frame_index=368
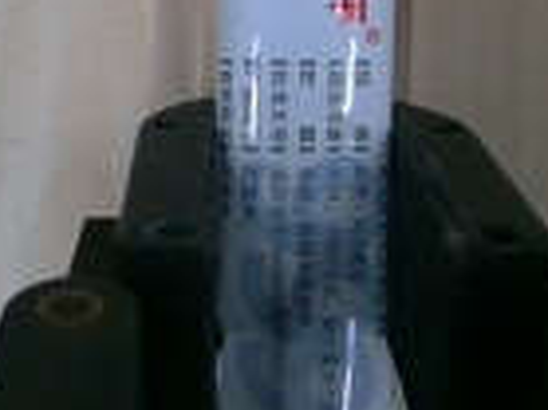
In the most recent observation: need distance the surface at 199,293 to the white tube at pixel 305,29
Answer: 28 mm
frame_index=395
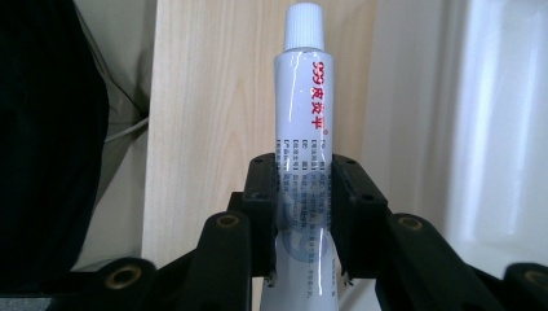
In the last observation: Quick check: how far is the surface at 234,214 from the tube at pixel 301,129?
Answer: 40 mm
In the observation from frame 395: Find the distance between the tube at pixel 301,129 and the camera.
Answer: 98 mm
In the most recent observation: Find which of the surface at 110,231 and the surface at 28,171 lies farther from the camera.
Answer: the surface at 110,231
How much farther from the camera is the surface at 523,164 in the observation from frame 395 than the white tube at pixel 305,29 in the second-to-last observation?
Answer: 179 mm
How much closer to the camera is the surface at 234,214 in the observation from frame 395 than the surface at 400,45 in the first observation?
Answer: 40 mm
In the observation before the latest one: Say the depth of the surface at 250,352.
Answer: 92 mm
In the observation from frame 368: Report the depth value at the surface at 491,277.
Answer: 74 mm
